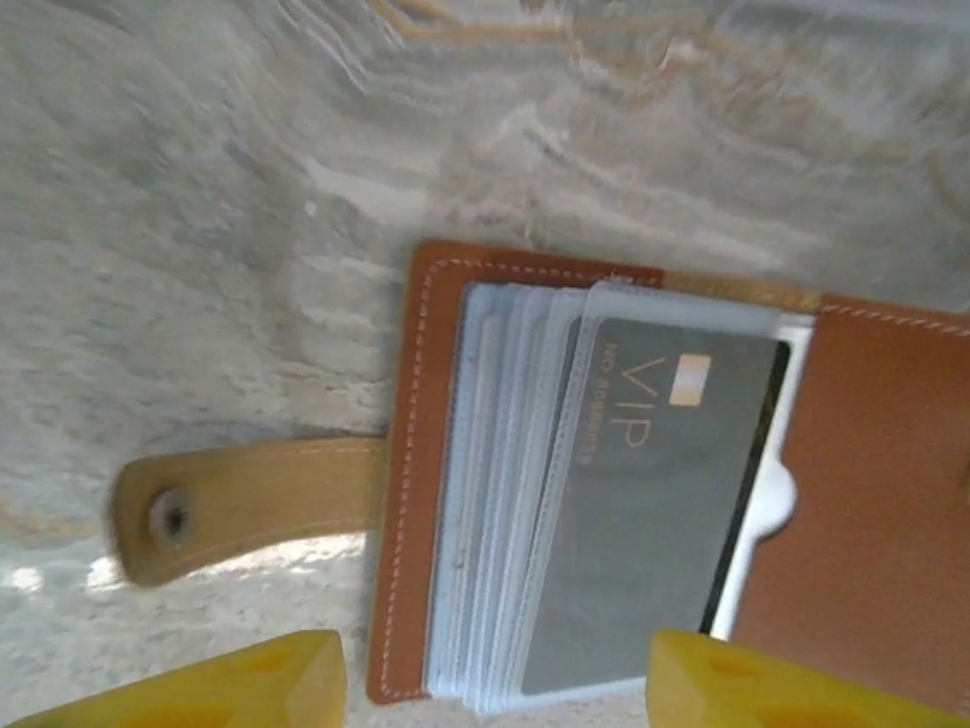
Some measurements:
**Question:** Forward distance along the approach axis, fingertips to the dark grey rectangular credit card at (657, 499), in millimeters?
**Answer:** ~62 millimeters

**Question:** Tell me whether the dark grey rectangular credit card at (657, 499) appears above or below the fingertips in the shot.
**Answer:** above

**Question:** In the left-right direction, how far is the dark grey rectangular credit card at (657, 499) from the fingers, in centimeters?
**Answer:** right by 3.7 centimeters

